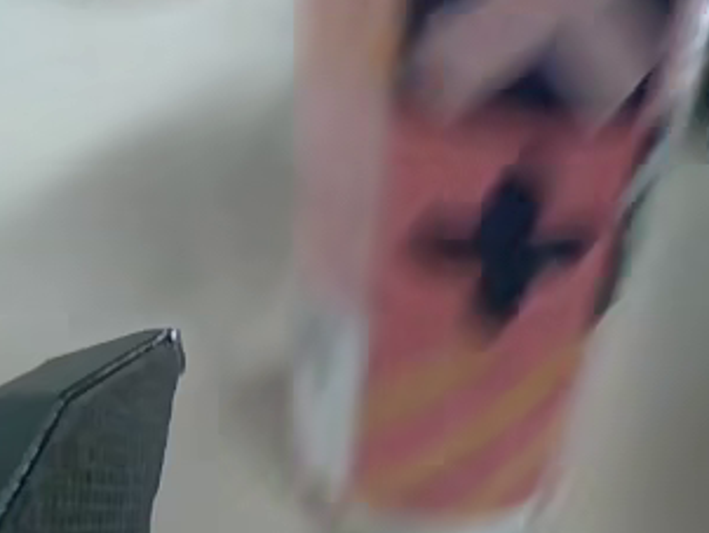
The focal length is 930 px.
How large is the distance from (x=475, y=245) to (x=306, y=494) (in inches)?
3.14

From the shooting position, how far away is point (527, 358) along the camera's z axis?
150mm

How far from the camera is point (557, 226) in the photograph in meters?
0.133

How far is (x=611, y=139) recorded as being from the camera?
12.5cm

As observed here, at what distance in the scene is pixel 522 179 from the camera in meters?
0.128

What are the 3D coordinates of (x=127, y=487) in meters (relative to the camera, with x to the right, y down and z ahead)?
(-0.021, 0.021, 0.088)

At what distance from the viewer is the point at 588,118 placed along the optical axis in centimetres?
12.3

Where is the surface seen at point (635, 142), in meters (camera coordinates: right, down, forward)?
(0.039, -0.018, 0.126)

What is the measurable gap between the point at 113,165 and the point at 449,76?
0.627ft

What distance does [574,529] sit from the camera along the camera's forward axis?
18.7 centimetres

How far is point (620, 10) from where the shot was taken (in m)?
0.115

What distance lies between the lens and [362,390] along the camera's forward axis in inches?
6.18

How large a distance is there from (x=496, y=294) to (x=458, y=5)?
4.5 centimetres

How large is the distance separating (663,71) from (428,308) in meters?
0.049

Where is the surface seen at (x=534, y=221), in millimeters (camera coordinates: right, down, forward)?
(26, -7, 132)

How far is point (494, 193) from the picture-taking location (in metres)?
0.129
